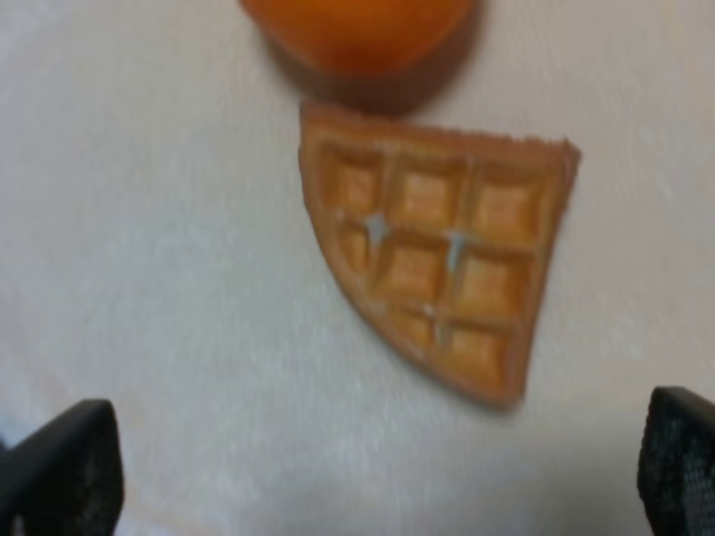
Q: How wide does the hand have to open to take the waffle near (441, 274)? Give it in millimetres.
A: About 66mm
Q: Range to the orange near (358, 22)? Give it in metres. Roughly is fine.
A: About 0.17m
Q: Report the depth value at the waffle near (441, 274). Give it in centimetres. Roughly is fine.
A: About 20cm
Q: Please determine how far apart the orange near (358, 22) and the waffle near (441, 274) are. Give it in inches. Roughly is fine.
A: About 3in
